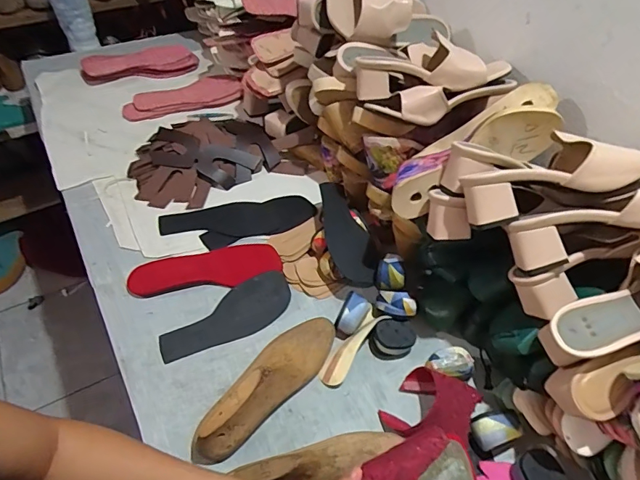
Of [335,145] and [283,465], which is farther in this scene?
[335,145]

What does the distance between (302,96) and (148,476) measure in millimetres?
683

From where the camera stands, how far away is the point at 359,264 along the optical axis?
0.709 meters

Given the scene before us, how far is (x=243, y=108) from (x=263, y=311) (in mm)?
559

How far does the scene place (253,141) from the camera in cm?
91.5

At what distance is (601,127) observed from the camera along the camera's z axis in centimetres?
61.7

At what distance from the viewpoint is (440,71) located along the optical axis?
0.638 m

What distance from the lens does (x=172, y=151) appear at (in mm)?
863

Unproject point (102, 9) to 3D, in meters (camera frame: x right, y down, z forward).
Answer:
(-0.665, -0.705, 1.338)

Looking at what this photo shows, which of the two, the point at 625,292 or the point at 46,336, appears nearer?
the point at 625,292

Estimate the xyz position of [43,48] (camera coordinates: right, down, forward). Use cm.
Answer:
(-80.0, -55.4, 126.3)

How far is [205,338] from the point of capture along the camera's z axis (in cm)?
65.3

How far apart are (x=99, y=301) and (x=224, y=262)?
200mm

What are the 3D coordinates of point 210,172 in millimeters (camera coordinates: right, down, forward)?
(-216, -132, 859)

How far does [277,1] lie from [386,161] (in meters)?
0.493

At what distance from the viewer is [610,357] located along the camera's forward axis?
0.470m

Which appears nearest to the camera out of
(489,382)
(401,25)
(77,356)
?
(489,382)

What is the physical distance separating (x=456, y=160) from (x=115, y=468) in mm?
490

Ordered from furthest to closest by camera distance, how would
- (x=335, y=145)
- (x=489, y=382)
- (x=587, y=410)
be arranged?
(x=335, y=145) > (x=489, y=382) > (x=587, y=410)

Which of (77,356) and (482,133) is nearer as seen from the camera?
(482,133)

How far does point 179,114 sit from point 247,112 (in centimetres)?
15.3

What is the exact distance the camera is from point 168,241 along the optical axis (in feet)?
2.496

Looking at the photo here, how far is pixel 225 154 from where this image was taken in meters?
0.876
